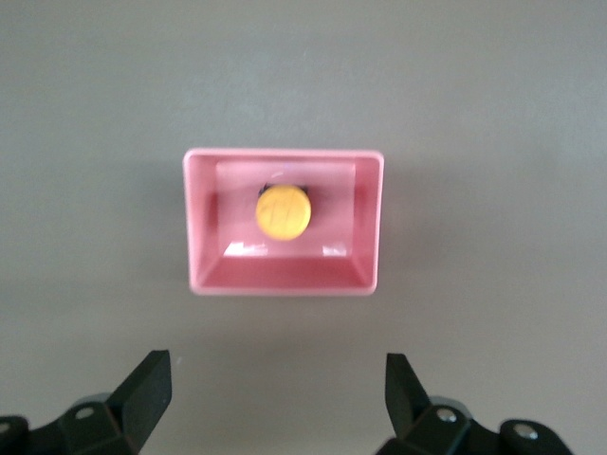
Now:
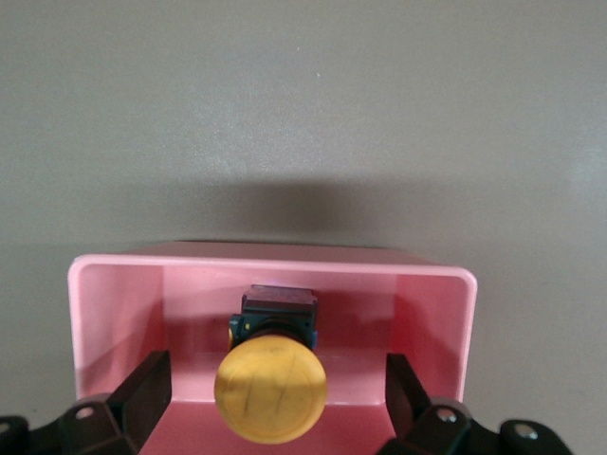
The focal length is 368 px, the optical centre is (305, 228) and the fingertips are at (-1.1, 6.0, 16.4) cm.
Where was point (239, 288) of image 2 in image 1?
[262, 183]
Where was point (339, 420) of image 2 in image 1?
[323, 261]
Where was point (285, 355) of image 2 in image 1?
[289, 192]
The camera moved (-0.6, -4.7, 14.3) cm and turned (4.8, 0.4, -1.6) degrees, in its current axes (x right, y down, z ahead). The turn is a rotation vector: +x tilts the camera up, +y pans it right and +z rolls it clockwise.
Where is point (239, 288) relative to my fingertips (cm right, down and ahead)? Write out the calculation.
Match in image 1: (262, 183)
Lens distortion: small
With the camera's turn undone = (262, 183) rotated by (-4.8, -0.4, 1.6) degrees = (261, 213)
Disparity in y = 213 − 288 = -75 px
Pixels from centre = 213 − 228 = -15 px
Depth = (focal length × move down − pixels from centre × move ahead) ÷ disparity = (368 × (-4.7) − (-15) × 14.3) ÷ (-75) = (-1729.6 − (-214.5)) ÷ (-75) = -1515.1 ÷ (-75) = 20.2 cm
Right of the camera = (x − centre x) × depth ÷ focal length = (239 − 305) × 20.2 ÷ 368 = -3.6 cm
Down from the camera = (y − centre y) × depth ÷ focal length = (288 − 228) × 20.2 ÷ 368 = 3.3 cm
Offset = (right, down, depth) − fingertips = (-3.6, 3.3, 20.2) − (-1.1, 6.0, 16.4) = (-2.5, -2.7, 3.8) cm
Is that point where the fingertips would close? no
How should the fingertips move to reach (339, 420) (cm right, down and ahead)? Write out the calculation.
Match in image 1: (323, 261)
Lens distortion: small
With the camera's turn undone = (323, 261) rotated by (-4.8, -0.4, 1.6) degrees = (319, 293)
Disparity in y = 293 − 420 = -127 px
Pixels from centre = 293 − 228 = 65 px
Depth = (focal length × move down − pixels from centre × move ahead) ÷ disparity = (368 × (-4.7) − 65 × 14.3) ÷ (-127) = (-1729.6 − 929.5) ÷ (-127) = -2659.1 ÷ (-127) = 20.9 cm
Right of the camera = (x − centre x) × depth ÷ focal length = (339 − 305) × 20.9 ÷ 368 = 1.9 cm
Down from the camera = (y − centre y) × depth ÷ focal length = (420 − 228) × 20.9 ÷ 368 = 10.9 cm
Offset = (right, down, depth) − fingertips = (1.9, 10.9, 20.9) − (-1.1, 6.0, 16.4) = (3.0, 4.9, 4.5) cm
Is that point where the fingertips would close? no
